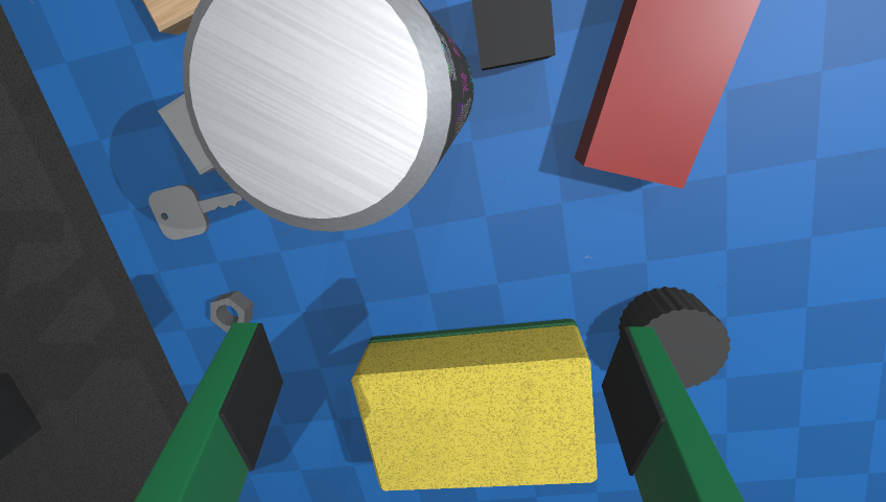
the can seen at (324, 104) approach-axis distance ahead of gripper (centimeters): 1.3
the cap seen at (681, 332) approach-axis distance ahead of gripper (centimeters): 7.3
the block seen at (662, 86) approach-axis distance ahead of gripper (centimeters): 11.1
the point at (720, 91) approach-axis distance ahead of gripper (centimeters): 10.8
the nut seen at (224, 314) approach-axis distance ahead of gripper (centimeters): 10.8
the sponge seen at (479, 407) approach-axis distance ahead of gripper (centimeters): 5.5
